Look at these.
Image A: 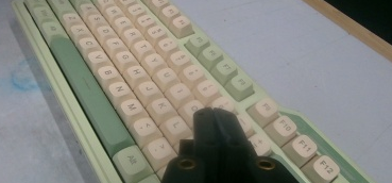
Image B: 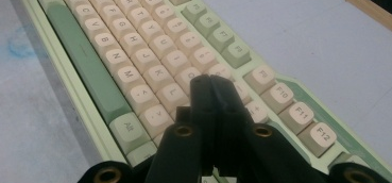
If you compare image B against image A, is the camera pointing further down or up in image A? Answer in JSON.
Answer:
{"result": "up"}
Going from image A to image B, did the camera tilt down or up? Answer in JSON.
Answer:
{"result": "down"}
